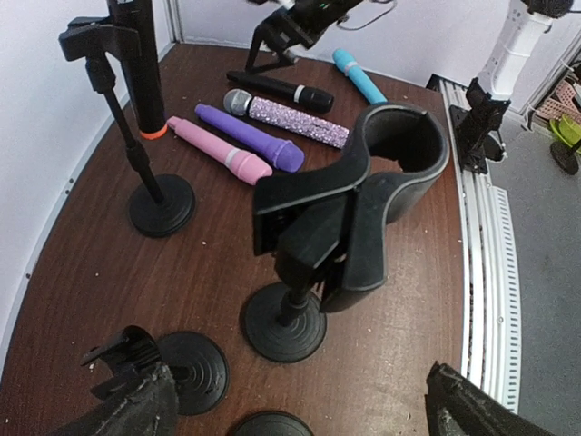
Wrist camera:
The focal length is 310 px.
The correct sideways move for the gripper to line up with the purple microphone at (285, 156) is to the left.
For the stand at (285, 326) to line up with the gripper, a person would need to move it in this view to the right.
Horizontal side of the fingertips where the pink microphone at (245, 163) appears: left
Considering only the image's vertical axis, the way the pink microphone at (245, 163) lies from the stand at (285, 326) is up.
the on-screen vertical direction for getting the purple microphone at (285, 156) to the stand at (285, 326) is down
